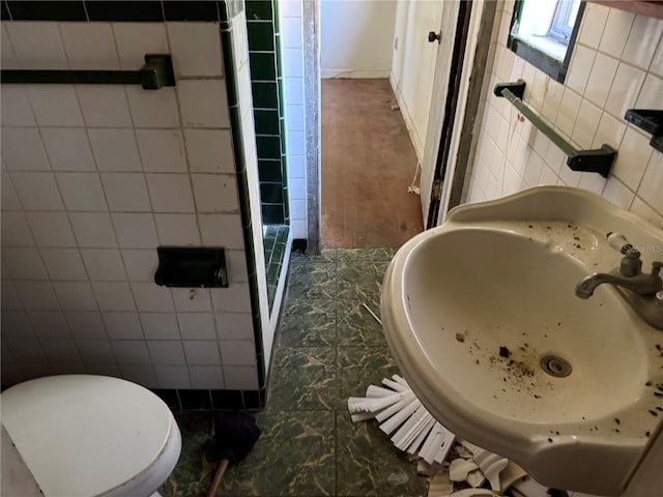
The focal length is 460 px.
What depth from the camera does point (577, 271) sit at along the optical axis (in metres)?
0.91

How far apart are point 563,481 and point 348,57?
5406 millimetres

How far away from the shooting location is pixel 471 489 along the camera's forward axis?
129 centimetres

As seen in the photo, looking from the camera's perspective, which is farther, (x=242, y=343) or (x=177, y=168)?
(x=242, y=343)

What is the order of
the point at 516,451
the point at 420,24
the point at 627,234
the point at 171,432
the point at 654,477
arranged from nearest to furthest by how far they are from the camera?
the point at 654,477
the point at 516,451
the point at 627,234
the point at 171,432
the point at 420,24

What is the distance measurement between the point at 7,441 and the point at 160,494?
962mm

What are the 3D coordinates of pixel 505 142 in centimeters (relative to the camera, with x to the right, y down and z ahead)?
(62, -38, 165)

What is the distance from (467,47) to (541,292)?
131cm

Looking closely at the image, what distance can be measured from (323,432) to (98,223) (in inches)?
37.7

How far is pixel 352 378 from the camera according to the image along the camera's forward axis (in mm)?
1731

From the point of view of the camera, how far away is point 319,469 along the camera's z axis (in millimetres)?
1438

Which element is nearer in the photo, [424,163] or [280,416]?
[280,416]

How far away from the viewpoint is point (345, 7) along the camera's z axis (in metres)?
5.03

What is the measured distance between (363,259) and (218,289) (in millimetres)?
1160

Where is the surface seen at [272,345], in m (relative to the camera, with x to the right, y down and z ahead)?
(-0.23, 0.38, 1.82)

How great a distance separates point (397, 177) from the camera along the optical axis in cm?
324

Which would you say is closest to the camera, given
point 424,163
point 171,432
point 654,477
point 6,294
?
point 654,477

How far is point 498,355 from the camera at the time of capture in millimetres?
950

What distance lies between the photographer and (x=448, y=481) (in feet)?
4.55

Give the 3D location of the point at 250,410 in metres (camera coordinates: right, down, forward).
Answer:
(-0.28, 0.56, 1.61)

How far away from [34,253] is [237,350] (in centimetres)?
64

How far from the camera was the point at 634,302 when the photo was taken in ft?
2.54

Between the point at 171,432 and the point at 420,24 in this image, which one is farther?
the point at 420,24
